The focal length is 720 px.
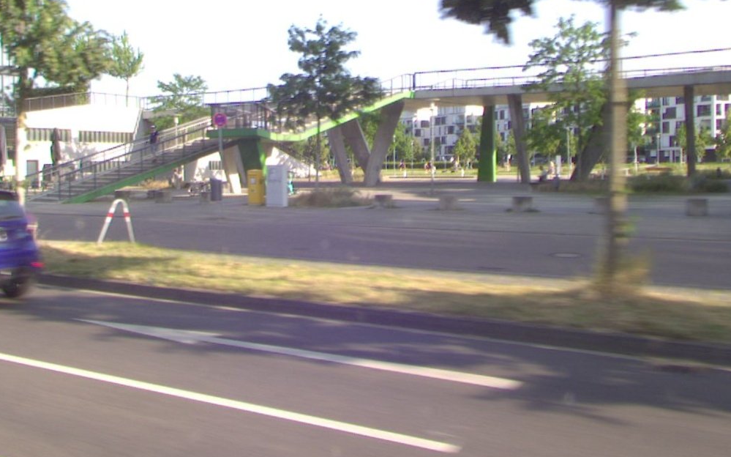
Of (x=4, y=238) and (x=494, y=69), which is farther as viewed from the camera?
(x=494, y=69)

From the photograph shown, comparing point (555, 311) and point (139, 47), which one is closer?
point (555, 311)

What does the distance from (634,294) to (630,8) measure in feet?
11.4

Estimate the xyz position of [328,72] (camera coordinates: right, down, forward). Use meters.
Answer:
(-1.50, -5.98, 28.29)

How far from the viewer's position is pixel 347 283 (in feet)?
29.7

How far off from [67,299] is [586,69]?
35808mm

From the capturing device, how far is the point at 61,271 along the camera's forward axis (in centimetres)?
838

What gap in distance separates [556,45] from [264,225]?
23.4 metres

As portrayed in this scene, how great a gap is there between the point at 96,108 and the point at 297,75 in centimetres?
3244

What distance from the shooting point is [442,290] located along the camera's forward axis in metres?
8.92

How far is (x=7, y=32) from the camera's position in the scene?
483 inches

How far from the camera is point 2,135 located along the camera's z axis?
43.8 m

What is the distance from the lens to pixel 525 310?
757cm

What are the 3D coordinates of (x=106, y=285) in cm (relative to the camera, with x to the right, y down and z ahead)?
(-351, 75, 951)

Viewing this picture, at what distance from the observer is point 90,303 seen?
338 inches

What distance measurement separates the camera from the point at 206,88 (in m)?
51.2

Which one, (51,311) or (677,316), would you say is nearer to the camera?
(677,316)

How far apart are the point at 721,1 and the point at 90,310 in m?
7.94

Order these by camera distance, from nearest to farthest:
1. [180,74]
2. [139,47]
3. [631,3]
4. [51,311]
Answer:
[51,311] → [631,3] → [180,74] → [139,47]

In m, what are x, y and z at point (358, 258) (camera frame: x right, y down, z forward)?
(-0.17, 0.55, 14.12)

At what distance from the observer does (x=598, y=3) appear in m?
8.94

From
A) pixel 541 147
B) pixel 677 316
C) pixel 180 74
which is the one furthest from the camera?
pixel 180 74

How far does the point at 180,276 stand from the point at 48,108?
52.2m
